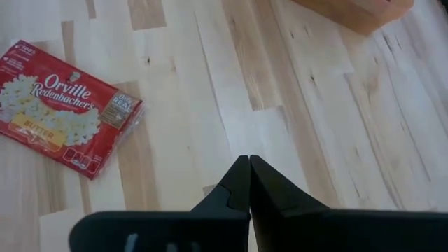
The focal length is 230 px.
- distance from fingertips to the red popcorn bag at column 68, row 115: 0.245 m
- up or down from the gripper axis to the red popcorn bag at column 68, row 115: down
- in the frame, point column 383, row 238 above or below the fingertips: below
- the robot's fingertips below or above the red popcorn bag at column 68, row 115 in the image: below
